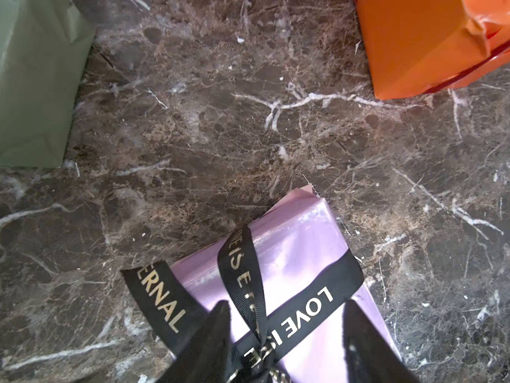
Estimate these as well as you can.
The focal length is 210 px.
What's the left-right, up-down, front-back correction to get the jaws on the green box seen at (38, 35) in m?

Shift 0.18 metres to the left, 0.11 metres up and 0.12 metres forward.

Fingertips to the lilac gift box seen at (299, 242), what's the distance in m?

0.06 metres.

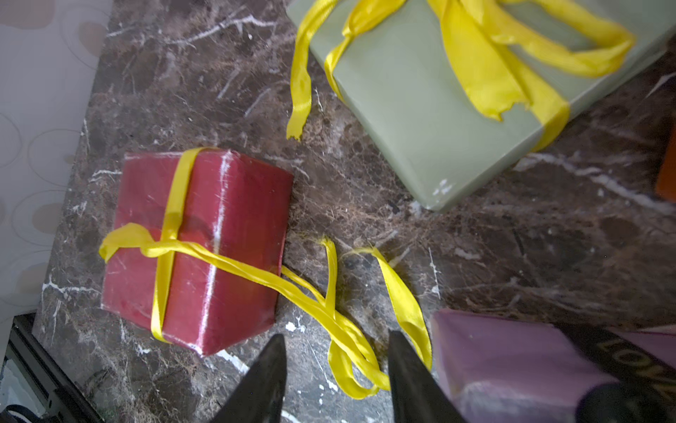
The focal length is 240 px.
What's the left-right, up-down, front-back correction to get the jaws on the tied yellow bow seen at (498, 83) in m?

Shift 0.07 metres to the right, 0.09 metres up and 0.06 metres forward.

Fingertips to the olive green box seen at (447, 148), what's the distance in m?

0.10 metres.

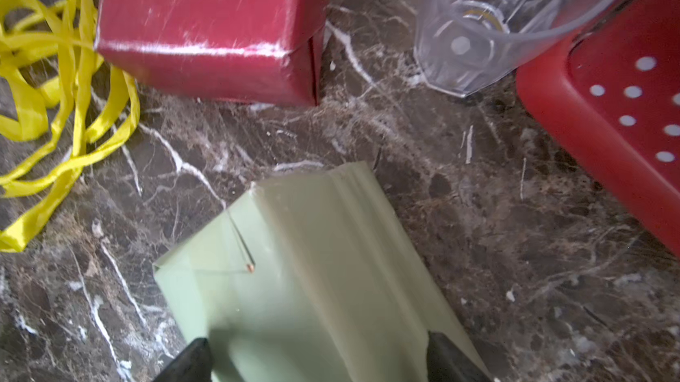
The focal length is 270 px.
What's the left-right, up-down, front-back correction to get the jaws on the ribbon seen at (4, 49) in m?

Shift 0.31 metres to the left, 0.09 metres up and 0.23 metres forward.

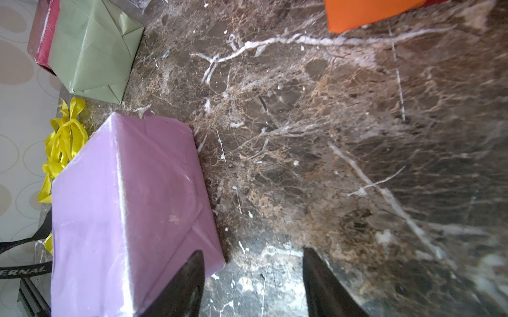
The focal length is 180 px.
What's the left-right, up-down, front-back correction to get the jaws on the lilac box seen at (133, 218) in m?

Shift 0.08 metres to the left, 0.00 metres up and 0.02 metres forward.

